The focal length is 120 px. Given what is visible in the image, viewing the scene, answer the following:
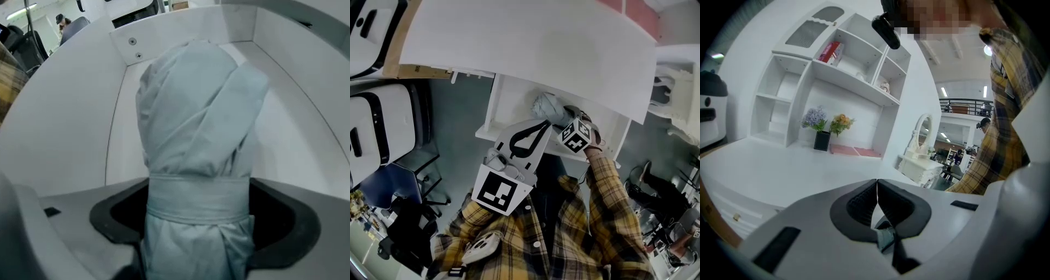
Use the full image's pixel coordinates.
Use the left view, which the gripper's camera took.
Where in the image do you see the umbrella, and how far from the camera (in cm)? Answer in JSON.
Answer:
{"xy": [198, 139], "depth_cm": 7.3}

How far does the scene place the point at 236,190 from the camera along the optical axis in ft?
0.246

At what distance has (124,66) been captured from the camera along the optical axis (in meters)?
0.224

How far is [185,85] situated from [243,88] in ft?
0.138

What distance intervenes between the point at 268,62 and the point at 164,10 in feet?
3.638

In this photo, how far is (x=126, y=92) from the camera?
197 mm

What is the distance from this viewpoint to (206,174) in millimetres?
73

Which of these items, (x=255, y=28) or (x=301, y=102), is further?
(x=255, y=28)

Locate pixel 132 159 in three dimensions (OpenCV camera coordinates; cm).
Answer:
(-4.8, 2.2, 14.5)

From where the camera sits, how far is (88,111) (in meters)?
0.133

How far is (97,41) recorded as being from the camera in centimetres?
14.2

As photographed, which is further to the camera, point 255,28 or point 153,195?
point 255,28

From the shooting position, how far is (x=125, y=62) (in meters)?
0.223

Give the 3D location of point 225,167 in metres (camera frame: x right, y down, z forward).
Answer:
(0.032, 0.018, 0.074)

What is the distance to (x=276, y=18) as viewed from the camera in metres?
0.089

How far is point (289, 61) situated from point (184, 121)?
19.5 centimetres

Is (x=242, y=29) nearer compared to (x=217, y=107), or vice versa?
(x=217, y=107)

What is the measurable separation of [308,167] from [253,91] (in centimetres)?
10.3
